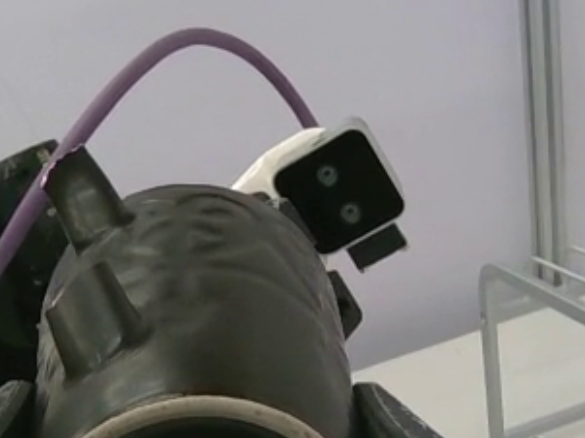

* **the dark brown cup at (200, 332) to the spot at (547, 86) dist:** 880 millimeters
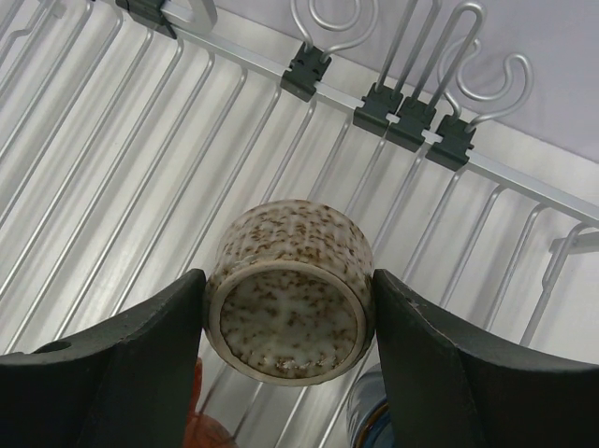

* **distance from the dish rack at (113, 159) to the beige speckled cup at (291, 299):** 205 millimeters
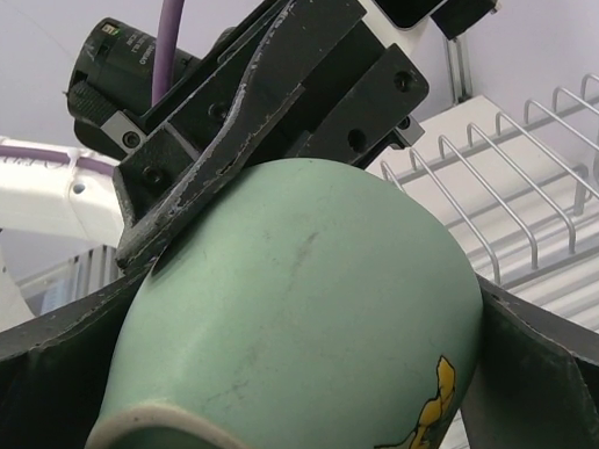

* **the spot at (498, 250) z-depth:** 573 millimeters
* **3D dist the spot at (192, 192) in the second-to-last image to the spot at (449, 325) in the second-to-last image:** 214 millimeters
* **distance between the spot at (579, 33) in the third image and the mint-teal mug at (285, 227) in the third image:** 560 millimeters
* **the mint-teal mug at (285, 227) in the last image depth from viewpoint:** 94 millimeters
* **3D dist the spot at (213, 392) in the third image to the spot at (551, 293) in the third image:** 534 millimeters
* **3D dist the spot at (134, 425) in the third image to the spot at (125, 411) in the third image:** 3 millimeters
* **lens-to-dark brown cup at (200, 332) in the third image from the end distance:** 115 millimeters
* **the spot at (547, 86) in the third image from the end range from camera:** 923 millimeters
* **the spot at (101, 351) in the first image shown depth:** 113 millimeters
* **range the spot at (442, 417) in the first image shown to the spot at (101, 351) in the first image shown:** 696 millimeters
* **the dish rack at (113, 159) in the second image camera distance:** 270 millimeters
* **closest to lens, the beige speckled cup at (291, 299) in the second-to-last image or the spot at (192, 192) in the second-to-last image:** the beige speckled cup at (291, 299) in the second-to-last image
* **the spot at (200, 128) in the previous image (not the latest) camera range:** 269 millimeters
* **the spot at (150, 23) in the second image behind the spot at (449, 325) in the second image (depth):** 121 millimeters
